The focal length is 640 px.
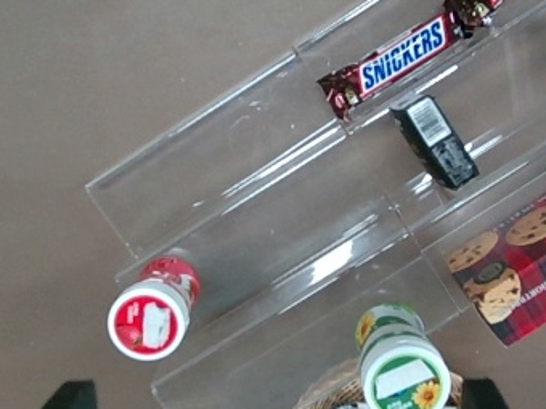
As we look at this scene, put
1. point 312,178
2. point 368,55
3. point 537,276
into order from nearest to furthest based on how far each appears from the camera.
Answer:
point 537,276
point 368,55
point 312,178

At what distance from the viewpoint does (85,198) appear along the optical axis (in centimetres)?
59.6

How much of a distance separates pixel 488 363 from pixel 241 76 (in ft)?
1.169

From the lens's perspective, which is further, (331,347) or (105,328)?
(105,328)

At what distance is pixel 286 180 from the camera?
0.578 m

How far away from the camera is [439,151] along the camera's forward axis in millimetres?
455

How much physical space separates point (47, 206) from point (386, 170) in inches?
12.18

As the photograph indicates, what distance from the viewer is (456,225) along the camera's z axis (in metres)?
0.545

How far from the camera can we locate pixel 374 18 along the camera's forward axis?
547 millimetres

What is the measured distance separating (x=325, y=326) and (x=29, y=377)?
303 mm

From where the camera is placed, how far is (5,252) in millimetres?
611

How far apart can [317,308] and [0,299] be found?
306mm

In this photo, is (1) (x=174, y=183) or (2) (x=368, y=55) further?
(1) (x=174, y=183)

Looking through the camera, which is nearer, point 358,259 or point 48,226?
point 358,259

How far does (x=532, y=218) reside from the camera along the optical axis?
17.48 inches

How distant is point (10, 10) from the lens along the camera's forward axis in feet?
1.875

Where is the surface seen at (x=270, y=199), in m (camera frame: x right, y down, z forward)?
(-0.002, -0.005, 0.583)

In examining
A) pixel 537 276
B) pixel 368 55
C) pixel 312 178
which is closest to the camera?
pixel 537 276

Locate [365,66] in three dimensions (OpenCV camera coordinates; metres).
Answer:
(0.072, -0.108, 0.488)

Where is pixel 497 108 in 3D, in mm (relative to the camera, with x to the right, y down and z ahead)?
(203, -87, 559)

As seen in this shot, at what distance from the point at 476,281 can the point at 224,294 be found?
0.259 meters

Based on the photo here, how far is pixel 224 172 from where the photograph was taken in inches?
22.88

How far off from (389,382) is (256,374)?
182mm
